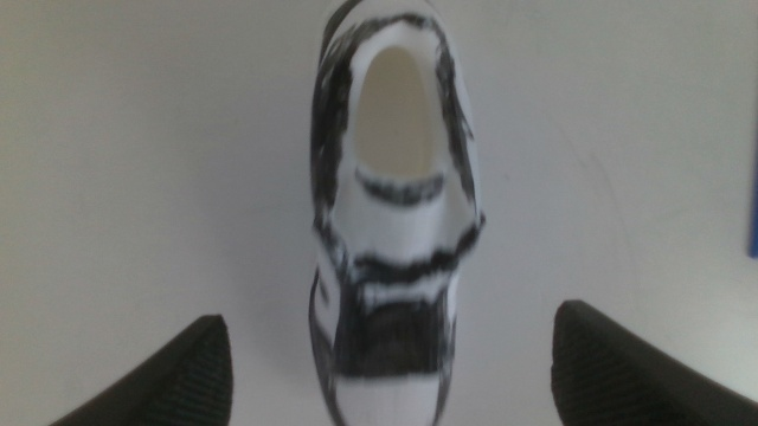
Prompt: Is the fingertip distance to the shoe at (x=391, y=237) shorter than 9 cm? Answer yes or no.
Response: yes

